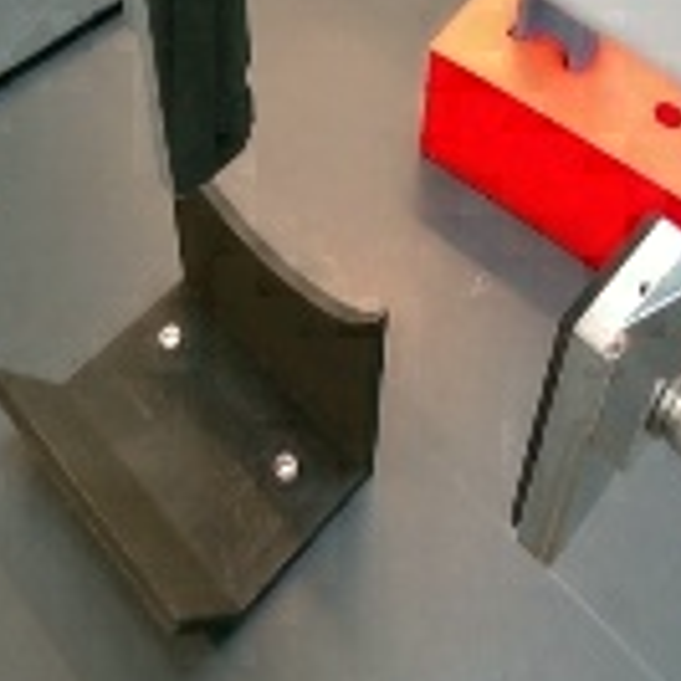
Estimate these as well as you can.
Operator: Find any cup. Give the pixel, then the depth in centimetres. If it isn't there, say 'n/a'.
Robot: n/a
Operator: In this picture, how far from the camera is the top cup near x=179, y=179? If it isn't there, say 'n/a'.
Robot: n/a
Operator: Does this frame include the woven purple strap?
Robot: nope
